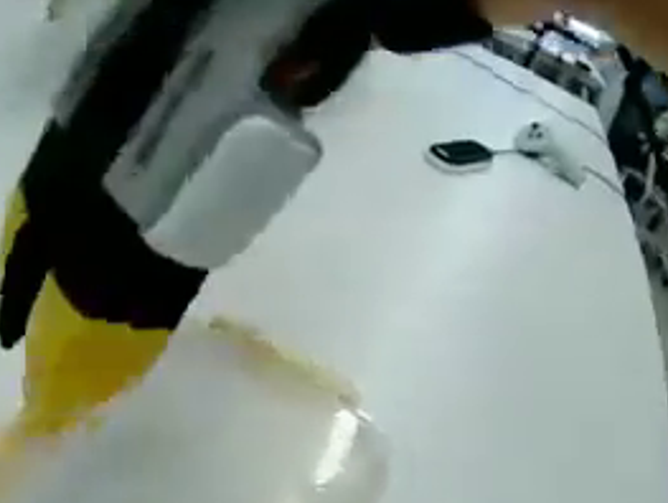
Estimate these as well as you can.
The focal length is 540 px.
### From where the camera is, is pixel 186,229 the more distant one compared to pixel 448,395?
no

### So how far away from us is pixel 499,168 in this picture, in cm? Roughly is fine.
67

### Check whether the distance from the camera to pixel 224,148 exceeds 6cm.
yes

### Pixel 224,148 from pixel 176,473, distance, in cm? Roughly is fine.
19

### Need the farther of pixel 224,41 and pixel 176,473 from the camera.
pixel 176,473

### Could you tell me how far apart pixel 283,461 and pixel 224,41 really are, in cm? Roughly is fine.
21

